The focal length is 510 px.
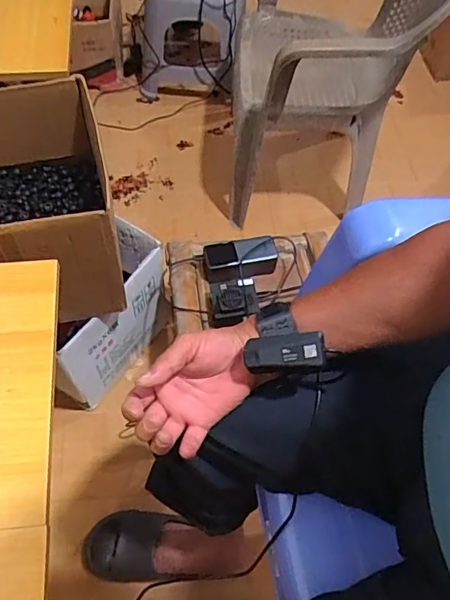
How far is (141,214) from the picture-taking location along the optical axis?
129.4 centimetres

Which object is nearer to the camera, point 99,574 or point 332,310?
point 332,310

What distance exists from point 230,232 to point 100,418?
556 millimetres

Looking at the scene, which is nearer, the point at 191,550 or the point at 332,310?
the point at 332,310

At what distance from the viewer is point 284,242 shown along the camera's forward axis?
0.979 m

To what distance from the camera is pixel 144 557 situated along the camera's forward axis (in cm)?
84.3

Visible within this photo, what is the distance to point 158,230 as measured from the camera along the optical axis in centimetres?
127.3

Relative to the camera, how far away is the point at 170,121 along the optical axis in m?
1.473

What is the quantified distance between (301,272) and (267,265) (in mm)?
67

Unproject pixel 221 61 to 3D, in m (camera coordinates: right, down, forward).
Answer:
(-0.012, -0.666, 1.422)

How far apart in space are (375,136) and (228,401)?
87.1 centimetres

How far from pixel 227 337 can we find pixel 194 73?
1.187m

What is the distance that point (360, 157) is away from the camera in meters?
1.151

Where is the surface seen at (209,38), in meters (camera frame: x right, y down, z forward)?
(-0.050, -0.845, 1.640)

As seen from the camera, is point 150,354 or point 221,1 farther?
point 221,1

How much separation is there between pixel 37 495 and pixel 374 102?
988 mm

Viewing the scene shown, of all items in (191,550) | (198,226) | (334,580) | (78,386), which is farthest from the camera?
(198,226)

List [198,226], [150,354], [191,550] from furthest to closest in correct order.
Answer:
[198,226], [150,354], [191,550]

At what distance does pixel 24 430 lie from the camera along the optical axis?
0.503m

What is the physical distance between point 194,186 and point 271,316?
0.907 metres

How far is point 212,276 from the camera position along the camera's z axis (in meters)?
0.905

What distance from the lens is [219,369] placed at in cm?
48.1

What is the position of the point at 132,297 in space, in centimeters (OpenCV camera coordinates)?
(-16.9, -0.5, 91.4)
